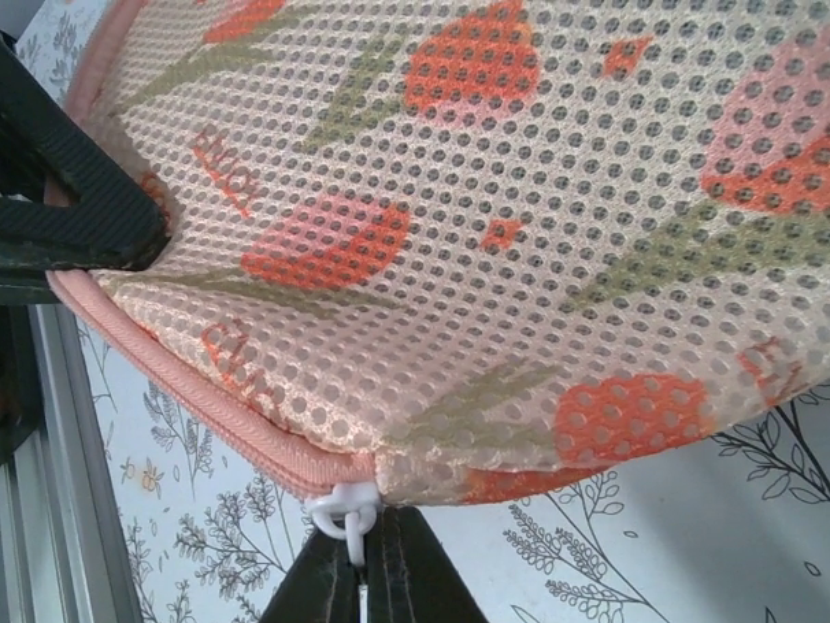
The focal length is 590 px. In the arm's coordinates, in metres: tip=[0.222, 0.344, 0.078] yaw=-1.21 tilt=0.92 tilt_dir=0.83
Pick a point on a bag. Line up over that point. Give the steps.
Bag: pixel (552, 219)
Going straight down, the gripper lands at: (521, 543)
Error right in the picture ≈ 0.035 m
Error up in the picture ≈ 0.048 m
Picture right, in the arm's axes = (cos(yaw), sin(yaw)) = (cos(-1.21), sin(-1.21)) = (0.353, -0.936)
Picture up, in the arm's axes = (-sin(yaw), cos(yaw)) = (0.936, 0.353)
Move = error right × picture right + error up × picture up = 0.035 × (0.353, -0.936) + 0.048 × (0.936, 0.353) = (0.057, -0.016) m
Goal = tip + move = (0.222, 0.344) + (0.057, -0.016) = (0.279, 0.328) m
Distance to move = √(0.057² + (-0.016)²) = 0.059 m
Lined up before moving (within 0.02 m)? 0.059 ≥ 0.02, so no
